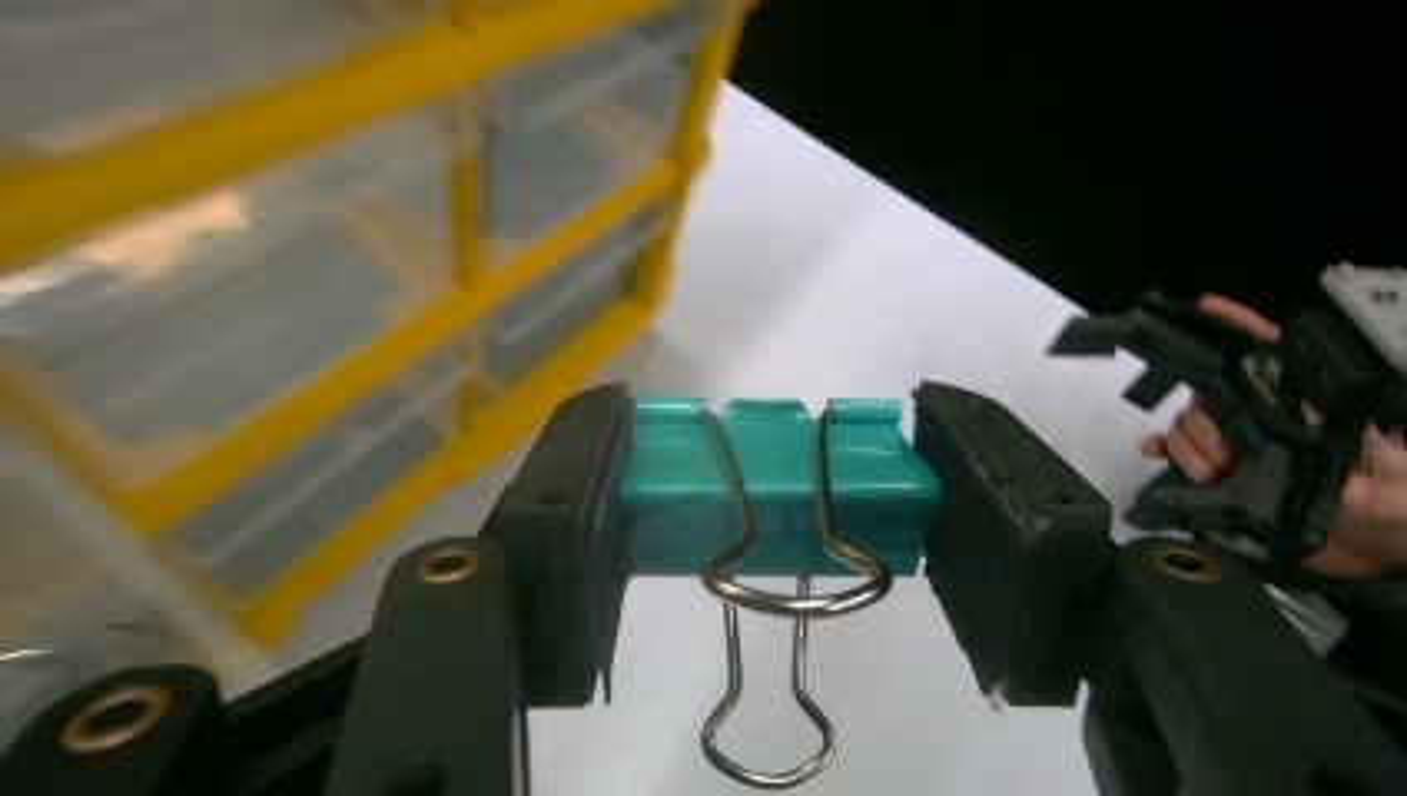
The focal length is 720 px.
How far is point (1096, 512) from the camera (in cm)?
6.8
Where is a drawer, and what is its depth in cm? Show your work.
Location: (184, 320)
Endpoints: (30, 400), (448, 213)
Span in the image = √((448 − 30)² + (400 − 213)²) = 458 px
Physical span ≈ 10.9 cm
Distance from the camera = focal length × physical span ÷ span in the image = 720 × 10.9 ÷ 458 = 17.1 cm
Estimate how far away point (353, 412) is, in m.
0.230
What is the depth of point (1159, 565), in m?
0.064
